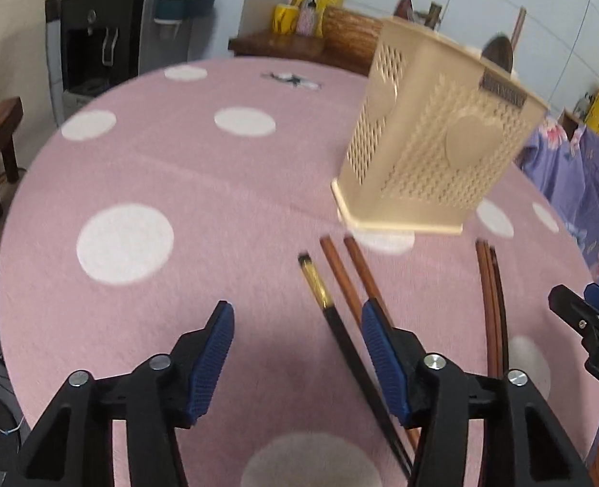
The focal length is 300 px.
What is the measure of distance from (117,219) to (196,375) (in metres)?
0.15

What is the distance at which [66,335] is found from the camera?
119 mm

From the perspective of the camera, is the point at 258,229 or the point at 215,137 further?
the point at 215,137

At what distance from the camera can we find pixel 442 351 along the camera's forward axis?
0.559 ft

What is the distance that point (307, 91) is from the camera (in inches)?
16.50

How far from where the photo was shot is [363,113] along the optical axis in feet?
0.67

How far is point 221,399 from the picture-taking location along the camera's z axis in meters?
0.13

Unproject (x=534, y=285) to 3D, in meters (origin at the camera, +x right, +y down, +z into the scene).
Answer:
(0.254, 0.049, 0.241)

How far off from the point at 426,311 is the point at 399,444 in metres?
0.10

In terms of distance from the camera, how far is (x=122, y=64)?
20.81 inches

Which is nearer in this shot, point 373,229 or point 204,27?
point 373,229

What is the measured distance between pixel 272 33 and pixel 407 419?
1032 millimetres

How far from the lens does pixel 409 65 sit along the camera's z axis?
13.8cm

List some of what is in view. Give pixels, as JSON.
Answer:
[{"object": "water dispenser", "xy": [105, 28]}]

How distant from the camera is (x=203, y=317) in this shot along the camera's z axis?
0.502 ft

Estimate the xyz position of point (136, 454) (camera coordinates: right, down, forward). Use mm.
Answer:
(-34, 45, 43)

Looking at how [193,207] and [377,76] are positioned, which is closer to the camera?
[377,76]

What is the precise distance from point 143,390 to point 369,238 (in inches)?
7.59
